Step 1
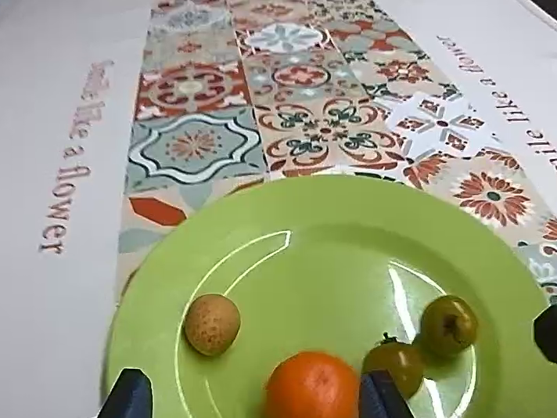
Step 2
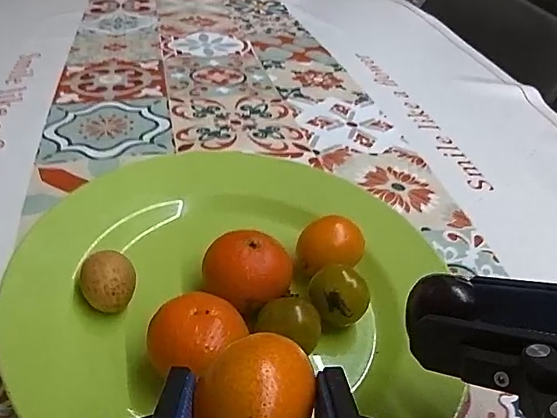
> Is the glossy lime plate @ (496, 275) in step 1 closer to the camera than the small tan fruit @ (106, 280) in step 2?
No.
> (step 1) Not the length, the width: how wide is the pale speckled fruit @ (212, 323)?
2.5 centimetres.
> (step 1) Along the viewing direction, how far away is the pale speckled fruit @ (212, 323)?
21.6 centimetres.
